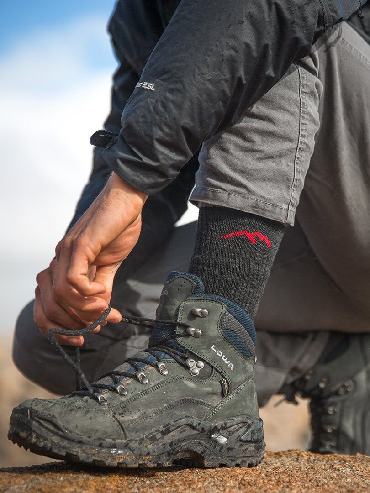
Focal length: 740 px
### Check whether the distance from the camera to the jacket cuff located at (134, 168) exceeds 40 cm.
yes

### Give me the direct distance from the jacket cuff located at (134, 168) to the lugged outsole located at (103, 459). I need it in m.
Just about 0.330 m.

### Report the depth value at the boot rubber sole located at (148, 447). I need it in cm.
I'd estimate 84.5 cm.

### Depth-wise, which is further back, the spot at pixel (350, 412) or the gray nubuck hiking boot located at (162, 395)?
My answer is the spot at pixel (350, 412).

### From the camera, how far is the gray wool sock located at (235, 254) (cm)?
It's 92.8 cm away.

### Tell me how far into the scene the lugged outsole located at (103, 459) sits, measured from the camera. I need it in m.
I'd say 0.825 m.

